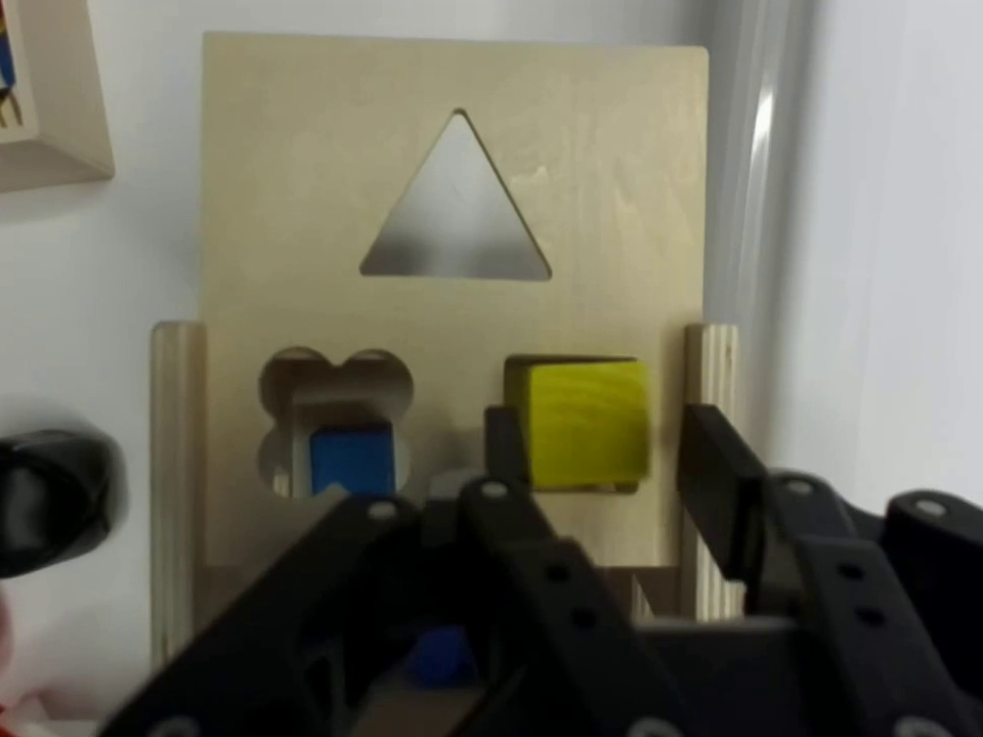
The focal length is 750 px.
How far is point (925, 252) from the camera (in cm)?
33.6
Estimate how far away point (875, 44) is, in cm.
20.5
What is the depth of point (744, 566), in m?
0.135
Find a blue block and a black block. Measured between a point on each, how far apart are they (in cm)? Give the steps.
Blue block: pixel (349, 448), depth ≈ 27.6 cm
Black block: pixel (27, 482), depth ≈ 26.9 cm
Gap in the image plane ≈ 11.5 cm
Depth gap = 27.6 − 26.9 = 0.7 cm
Total distance = √(gap in the image plane² + depth gap²) = √(11.5² + 0.7²) = 11.5 cm
